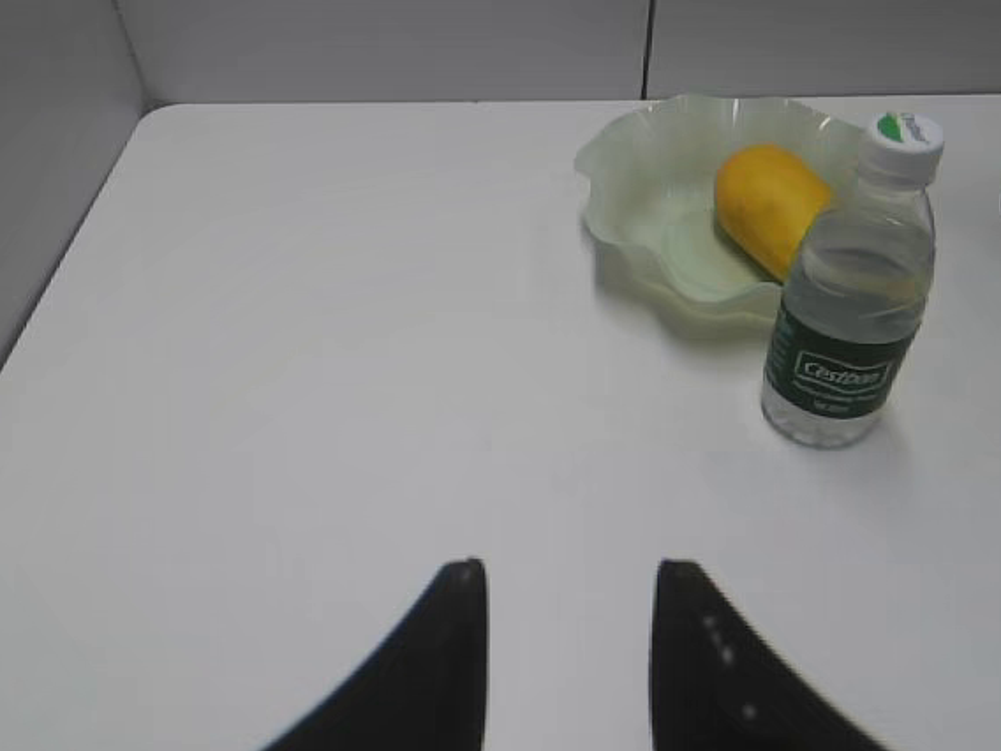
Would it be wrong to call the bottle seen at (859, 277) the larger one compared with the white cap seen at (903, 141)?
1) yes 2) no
2)
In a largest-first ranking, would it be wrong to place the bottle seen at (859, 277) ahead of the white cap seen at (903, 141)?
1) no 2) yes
1)
